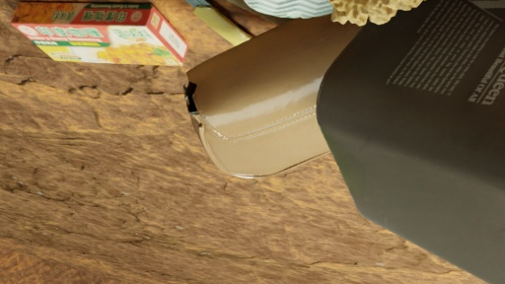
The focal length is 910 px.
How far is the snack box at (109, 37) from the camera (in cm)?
87.8
